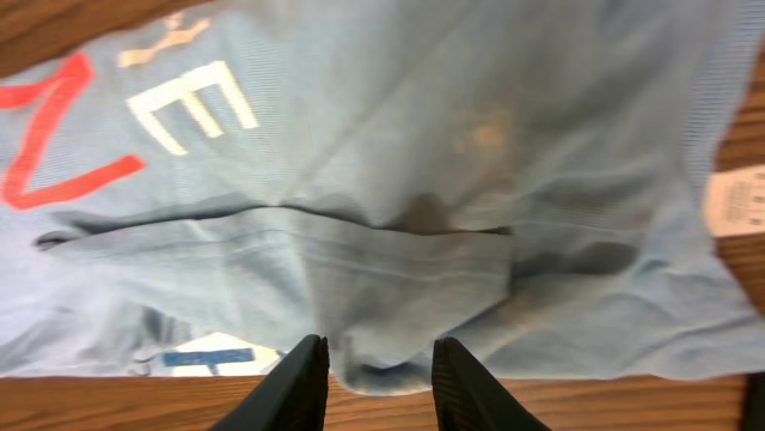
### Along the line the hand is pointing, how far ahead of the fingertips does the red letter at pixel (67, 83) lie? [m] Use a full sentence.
Counting only the direction the gripper points, the red letter at pixel (67, 83) is ahead of the jaw tips by 0.051 metres.

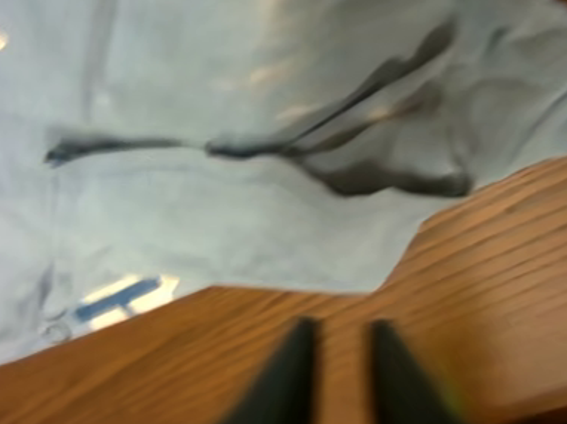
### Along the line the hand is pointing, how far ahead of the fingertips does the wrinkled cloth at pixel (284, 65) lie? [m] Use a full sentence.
Counting only the direction the gripper points, the wrinkled cloth at pixel (284, 65) is ahead of the jaw tips by 0.085 metres.

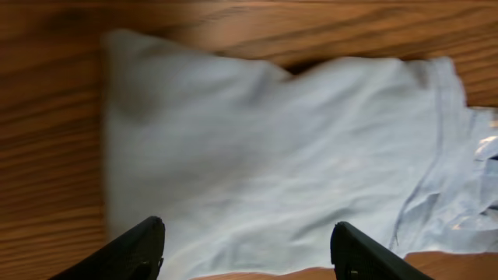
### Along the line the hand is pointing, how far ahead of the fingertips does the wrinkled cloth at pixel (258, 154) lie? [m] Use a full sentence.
Counting only the direction the gripper points, the wrinkled cloth at pixel (258, 154) is ahead of the jaw tips by 0.065 metres.

